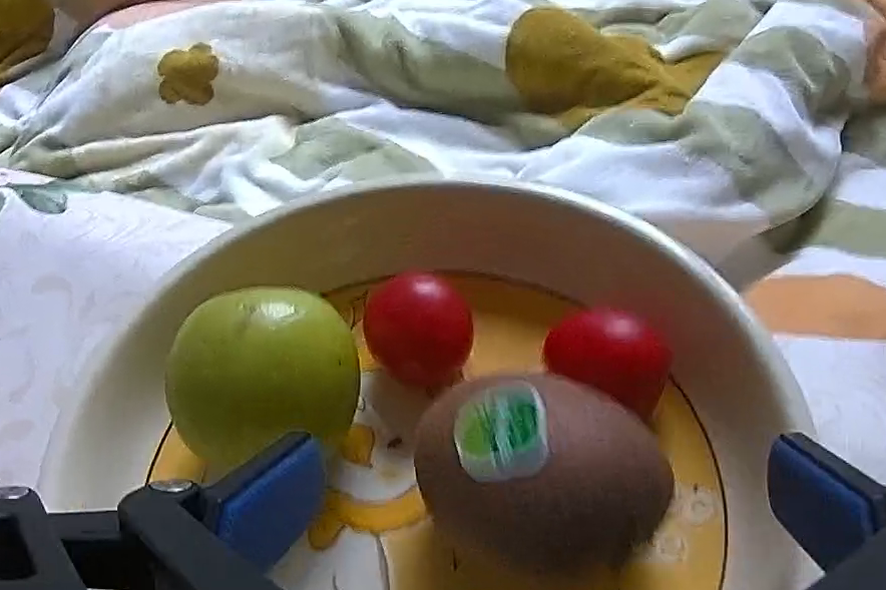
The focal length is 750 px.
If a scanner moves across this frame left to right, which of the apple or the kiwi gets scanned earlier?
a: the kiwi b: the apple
b

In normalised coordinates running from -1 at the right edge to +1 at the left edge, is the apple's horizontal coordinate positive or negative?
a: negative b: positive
b

